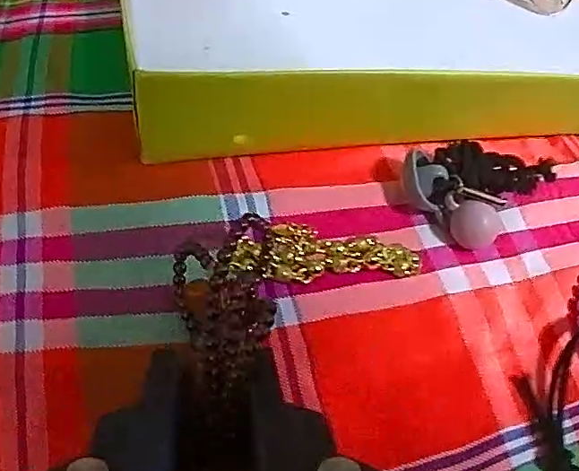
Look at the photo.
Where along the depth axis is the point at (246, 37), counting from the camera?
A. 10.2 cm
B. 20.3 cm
B
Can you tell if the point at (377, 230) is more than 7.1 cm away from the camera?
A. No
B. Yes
B
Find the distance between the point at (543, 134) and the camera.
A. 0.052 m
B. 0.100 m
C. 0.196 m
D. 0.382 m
C
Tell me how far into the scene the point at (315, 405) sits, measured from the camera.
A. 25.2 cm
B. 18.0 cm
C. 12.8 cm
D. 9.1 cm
C
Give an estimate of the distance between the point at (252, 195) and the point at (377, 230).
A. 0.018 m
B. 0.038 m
B
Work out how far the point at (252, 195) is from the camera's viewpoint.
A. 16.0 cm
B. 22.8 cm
A
